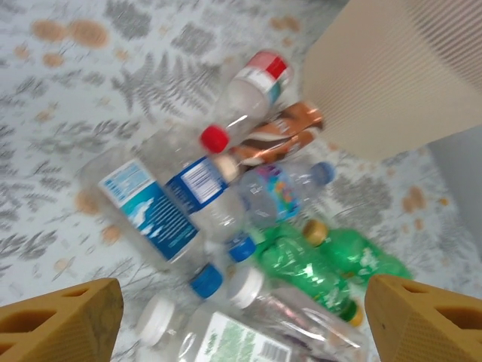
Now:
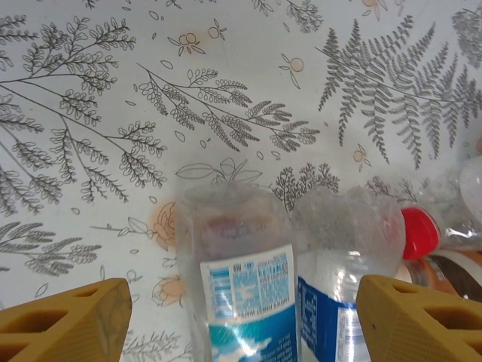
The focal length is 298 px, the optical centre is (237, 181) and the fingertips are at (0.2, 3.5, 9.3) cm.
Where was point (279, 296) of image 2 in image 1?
[144, 179]
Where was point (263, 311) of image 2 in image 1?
[140, 187]
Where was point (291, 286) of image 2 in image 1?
[147, 173]
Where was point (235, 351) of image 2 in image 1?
[139, 211]
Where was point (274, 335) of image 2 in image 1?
[153, 195]
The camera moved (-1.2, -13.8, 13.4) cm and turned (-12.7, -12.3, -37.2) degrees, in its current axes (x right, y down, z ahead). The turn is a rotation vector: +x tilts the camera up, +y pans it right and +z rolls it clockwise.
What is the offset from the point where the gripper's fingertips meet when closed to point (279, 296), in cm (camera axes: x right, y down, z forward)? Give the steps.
In image 1: (144, 179)
Lens distortion: small
Corrected for the turn = (144, 179) rotated by (12.7, 12.3, 37.2) degrees = (245, 81)
Shift in y = 81 - 296 = -215 px
Pixels from centre = 81 - 181 = -100 px
Depth = (focal length × move down - pixels from centre × move ahead) / shift = (298 × (-13.8) - (-100) × 13.4) / (-215) = (-4112.4 - (-1340)) / (-215) = -2772.4 / (-215) = 12.9 cm
Right of the camera = (x - centre x) × depth / focal length = (279 - 237) × 12.9 / 298 = 1.8 cm
Down from the camera = (y - centre y) × depth / focal length = (296 - 181) × 12.9 / 298 = 5.0 cm
Offset = (right, down, depth) - fingertips = (1.8, 5.0, 12.9) - (0.2, 3.5, 9.3) = (1.6, 1.5, 3.6) cm
Between the fingers? no
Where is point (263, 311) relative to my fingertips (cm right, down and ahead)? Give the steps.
In image 1: (140, 187)
Lens distortion: small
Corrected for the turn = (140, 187) rotated by (12.7, 12.3, 37.2) degrees = (237, 85)
Shift in y = 85 - 311 = -226 px
Pixels from centre = 85 - 181 = -96 px
Depth = (focal length × move down - pixels from centre × move ahead) / shift = (298 × (-13.8) - (-96) × 13.4) / (-226) = (-4112.4 - (-1286.4)) / (-226) = -2826 / (-226) = 12.5 cm
Right of the camera = (x - centre x) × depth / focal length = (263 - 237) × 12.5 / 298 = 1.1 cm
Down from the camera = (y - centre y) × depth / focal length = (311 - 181) × 12.5 / 298 = 5.5 cm
Offset = (right, down, depth) - fingertips = (1.1, 5.5, 12.5) - (0.2, 3.5, 9.3) = (0.9, 2.0, 3.2) cm
Between the fingers? no
